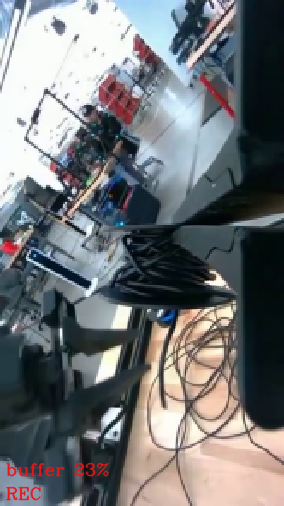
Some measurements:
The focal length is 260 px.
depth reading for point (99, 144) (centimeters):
332
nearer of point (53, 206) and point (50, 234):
point (53, 206)
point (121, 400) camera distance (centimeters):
50
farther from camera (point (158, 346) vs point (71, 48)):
point (71, 48)
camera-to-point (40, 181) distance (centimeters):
375
